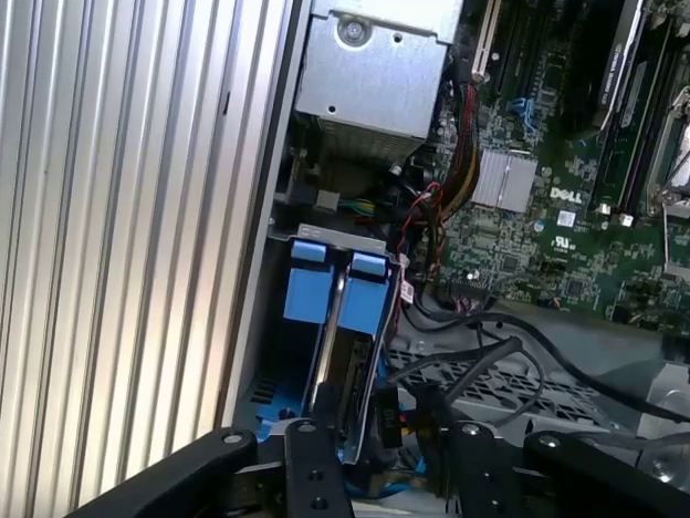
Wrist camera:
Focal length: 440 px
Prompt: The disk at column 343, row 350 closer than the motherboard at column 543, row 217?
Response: yes

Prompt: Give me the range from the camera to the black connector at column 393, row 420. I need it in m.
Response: approximately 0.17 m

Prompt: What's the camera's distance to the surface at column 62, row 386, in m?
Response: approximately 0.38 m

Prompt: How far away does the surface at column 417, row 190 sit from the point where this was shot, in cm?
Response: approximately 31 cm

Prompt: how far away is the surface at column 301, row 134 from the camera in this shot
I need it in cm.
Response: approximately 23 cm

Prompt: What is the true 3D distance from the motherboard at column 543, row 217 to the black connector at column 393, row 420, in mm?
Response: approximately 256 mm

